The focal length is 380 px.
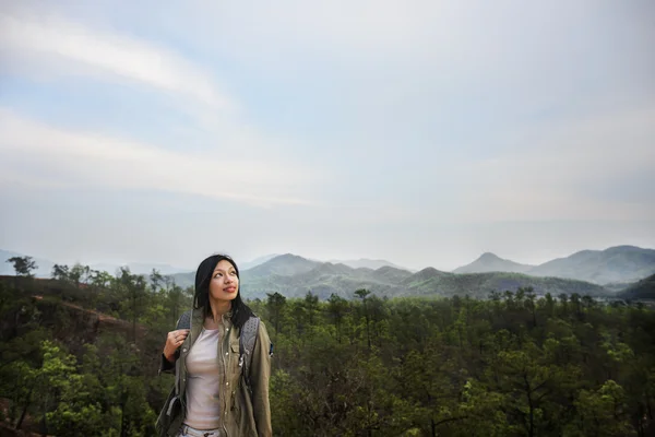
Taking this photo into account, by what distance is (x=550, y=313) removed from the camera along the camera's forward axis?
154 ft

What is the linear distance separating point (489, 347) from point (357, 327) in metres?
13.4

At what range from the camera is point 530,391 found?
2466 cm

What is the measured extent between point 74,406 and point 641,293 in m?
74.6

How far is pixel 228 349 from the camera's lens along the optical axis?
7.48 feet

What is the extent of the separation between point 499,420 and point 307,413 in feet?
43.4

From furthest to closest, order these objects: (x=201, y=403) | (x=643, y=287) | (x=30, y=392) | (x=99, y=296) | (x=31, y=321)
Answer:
(x=643, y=287) → (x=99, y=296) → (x=31, y=321) → (x=30, y=392) → (x=201, y=403)

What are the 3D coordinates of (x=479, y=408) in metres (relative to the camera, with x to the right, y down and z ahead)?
(8.69, 10.80, 21.95)

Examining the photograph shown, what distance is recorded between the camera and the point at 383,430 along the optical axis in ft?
64.0

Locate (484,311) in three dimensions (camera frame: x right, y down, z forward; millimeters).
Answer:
(20492, 12209, 50344)

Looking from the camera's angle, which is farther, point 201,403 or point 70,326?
point 70,326

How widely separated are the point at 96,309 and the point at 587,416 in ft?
144

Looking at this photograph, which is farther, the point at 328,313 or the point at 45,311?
the point at 328,313

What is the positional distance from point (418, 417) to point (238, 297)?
22.0m

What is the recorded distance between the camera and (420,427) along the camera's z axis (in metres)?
21.2

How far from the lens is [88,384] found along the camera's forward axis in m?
24.4

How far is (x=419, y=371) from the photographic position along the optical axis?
23.9 metres

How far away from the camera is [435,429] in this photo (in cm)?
2214

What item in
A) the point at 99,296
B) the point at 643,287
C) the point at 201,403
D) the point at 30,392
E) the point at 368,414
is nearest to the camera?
the point at 201,403

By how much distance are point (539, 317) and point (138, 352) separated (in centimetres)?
4362

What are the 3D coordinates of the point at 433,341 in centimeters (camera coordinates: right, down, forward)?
(896, 1034, 3241)

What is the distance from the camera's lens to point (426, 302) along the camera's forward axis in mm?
73688

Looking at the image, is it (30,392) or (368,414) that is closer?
(368,414)
